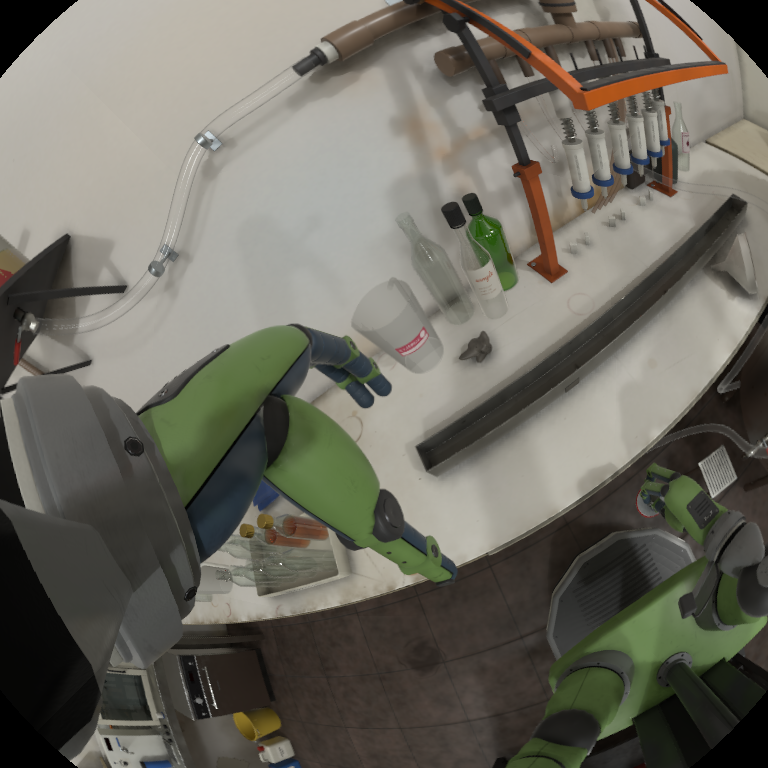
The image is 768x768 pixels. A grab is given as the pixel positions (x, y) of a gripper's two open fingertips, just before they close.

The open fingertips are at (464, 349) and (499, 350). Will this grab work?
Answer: Yes

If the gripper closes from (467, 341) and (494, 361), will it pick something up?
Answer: Yes

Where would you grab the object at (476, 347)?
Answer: [[461, 364], [491, 339]]

